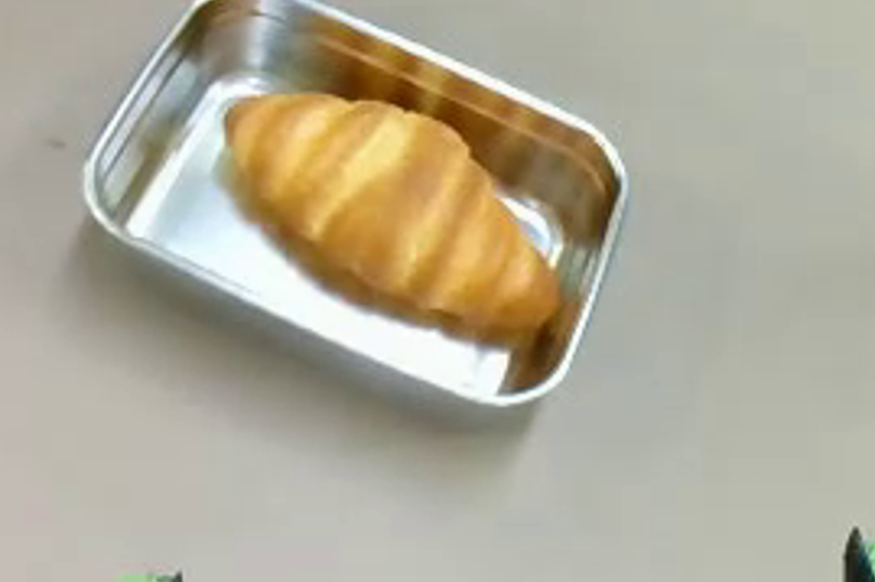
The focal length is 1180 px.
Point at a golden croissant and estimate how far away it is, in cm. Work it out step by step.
Location: (369, 183)
Edge pixels: (231, 153), (537, 255)
Apparent size = √((537 - 231)² + (255 - 153)²) = 323 px
Real size ≈ 12.6 cm
Distance from the camera = focal length · real size / apparent size = 1180 · 12.6 / 323 = 46.0 cm
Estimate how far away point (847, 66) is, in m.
0.592
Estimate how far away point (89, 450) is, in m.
0.405
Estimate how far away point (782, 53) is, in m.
0.583
